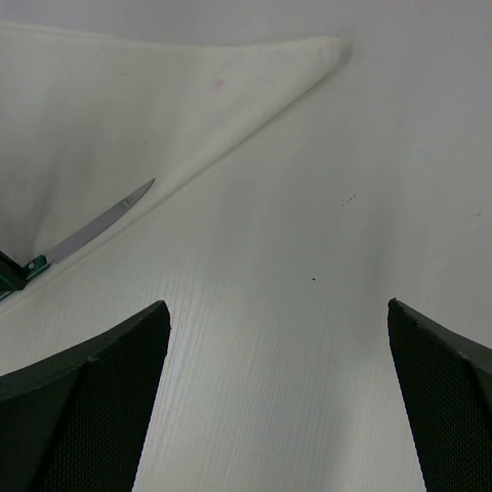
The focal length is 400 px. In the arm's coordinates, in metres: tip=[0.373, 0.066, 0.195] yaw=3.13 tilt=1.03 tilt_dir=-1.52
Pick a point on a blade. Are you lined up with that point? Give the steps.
Blade: pixel (115, 212)
Where the gripper would land, going straight down: (299, 309)
Error right in the image ≈ -0.163 m
Error up in the image ≈ 0.086 m
Image right, in the arm's axes = (cos(yaw), sin(yaw)) = (cos(3.13), sin(3.13)) = (-1.000, 0.012)
Image up, in the arm's axes = (-sin(yaw), cos(yaw)) = (-0.012, -1.000)
Move = error right × image right + error up × image up = -0.163 × (-1.000, 0.012) + 0.086 × (-0.012, -1.000) = (0.162, -0.088) m
New position = tip + move = (0.373, 0.066) + (0.162, -0.088) = (0.535, -0.022) m
Length of the move = √(0.162² + (-0.088)²) = 0.184 m
Lined up (within 0.02 m)? 0.184 ≥ 0.02, so no
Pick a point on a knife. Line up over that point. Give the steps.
Knife: pixel (60, 251)
Where the gripper would land, going straight down: (299, 309)
Error right in the image ≈ -0.213 m
Error up in the image ≈ 0.052 m
Image right, in the arm's axes = (cos(yaw), sin(yaw)) = (cos(3.13), sin(3.13)) = (-1.000, 0.012)
Image up, in the arm's axes = (-sin(yaw), cos(yaw)) = (-0.012, -1.000)
Move = error right × image right + error up × image up = -0.213 × (-1.000, 0.012) + 0.052 × (-0.012, -1.000) = (0.212, -0.055) m
New position = tip + move = (0.373, 0.066) + (0.212, -0.055) = (0.585, 0.011) m
Length of the move = √(0.212² + (-0.055)²) = 0.219 m
Lined up already (within 0.02 m)? 0.219 ≥ 0.02, so no
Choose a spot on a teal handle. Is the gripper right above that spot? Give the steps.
Teal handle: pixel (40, 263)
Where the gripper would land, going straight down: (299, 309)
Error right in the image ≈ -0.229 m
Error up in the image ≈ 0.040 m
Image right, in the arm's axes = (cos(yaw), sin(yaw)) = (cos(3.13), sin(3.13)) = (-1.000, 0.012)
Image up, in the arm's axes = (-sin(yaw), cos(yaw)) = (-0.012, -1.000)
Move = error right × image right + error up × image up = -0.229 × (-1.000, 0.012) + 0.040 × (-0.012, -1.000) = (0.229, -0.043) m
New position = tip + move = (0.373, 0.066) + (0.229, -0.043) = (0.602, 0.023) m
Length of the move = √(0.229² + (-0.043)²) = 0.233 m
Lined up (within 0.02 m)? 0.233 ≥ 0.02, so no
